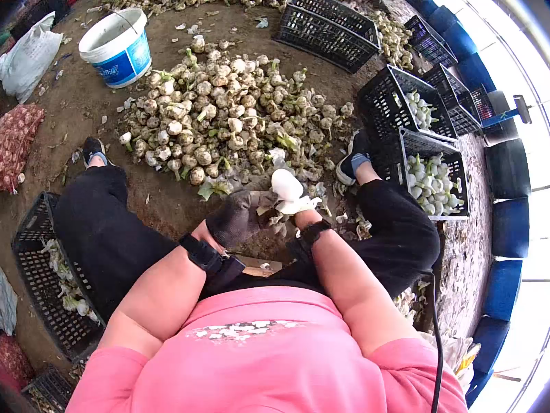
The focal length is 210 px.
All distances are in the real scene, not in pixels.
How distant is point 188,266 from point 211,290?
6.5cm

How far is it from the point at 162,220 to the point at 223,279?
15.47 inches

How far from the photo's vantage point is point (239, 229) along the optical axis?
30.6 centimetres

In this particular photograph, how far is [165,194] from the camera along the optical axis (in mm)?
596

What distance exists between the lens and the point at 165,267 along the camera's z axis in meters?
0.265

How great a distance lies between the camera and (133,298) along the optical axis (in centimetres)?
22.9

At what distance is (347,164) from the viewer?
711 millimetres

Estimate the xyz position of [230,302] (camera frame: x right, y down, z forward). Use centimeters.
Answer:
(-6.0, 12.9, 26.1)

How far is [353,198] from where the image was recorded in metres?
0.729

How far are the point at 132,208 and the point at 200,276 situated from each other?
445 mm

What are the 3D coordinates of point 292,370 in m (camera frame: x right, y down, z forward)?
(0.016, 0.133, 0.135)

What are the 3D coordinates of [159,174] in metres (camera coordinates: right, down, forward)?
(-0.361, -0.103, 0.587)

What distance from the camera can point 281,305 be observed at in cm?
26.3

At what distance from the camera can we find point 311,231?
403 millimetres

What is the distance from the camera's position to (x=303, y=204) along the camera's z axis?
0.309 metres
